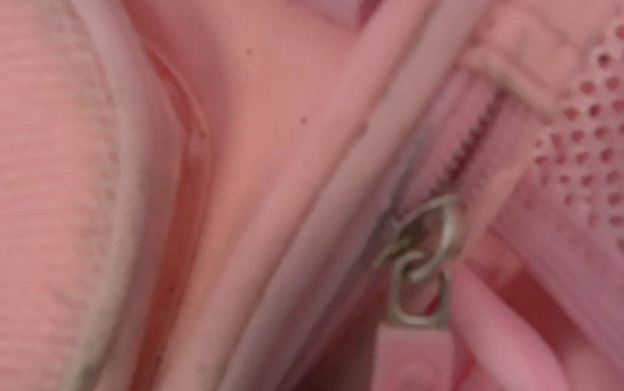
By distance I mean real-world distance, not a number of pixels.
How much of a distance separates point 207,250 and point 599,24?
6.9cm

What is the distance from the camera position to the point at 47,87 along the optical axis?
0.074m

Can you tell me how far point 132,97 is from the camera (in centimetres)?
6.9

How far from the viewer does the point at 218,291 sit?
3.10 inches

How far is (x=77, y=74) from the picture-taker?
0.236 feet

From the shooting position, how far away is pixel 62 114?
0.243 feet

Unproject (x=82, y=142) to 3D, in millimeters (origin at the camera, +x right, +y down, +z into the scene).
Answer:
(-37, -8, 74)

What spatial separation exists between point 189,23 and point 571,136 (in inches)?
2.42

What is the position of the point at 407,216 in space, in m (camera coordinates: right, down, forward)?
(0.016, 0.003, 0.073)

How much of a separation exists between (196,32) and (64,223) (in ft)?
0.122

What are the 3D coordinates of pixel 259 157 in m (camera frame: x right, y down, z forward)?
(-0.009, -0.006, 0.075)

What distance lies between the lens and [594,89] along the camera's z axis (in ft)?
0.196

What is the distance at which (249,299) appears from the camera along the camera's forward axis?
78 mm

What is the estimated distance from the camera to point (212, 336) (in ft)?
0.263

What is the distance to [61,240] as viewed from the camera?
7.8cm
